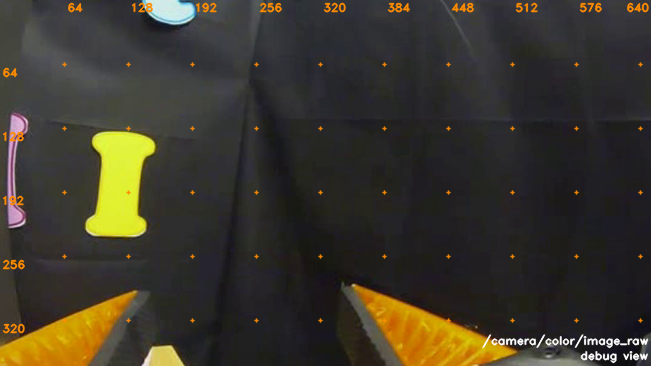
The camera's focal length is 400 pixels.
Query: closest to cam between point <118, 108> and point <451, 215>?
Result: point <451, 215>
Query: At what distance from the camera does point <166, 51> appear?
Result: 96.6 cm
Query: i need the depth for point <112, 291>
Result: 99.3 cm
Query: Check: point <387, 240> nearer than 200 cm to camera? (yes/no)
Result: yes
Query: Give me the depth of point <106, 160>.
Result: 90.9 cm
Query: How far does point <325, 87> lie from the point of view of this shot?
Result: 94.0 cm
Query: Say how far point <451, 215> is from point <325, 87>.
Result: 47.9 cm
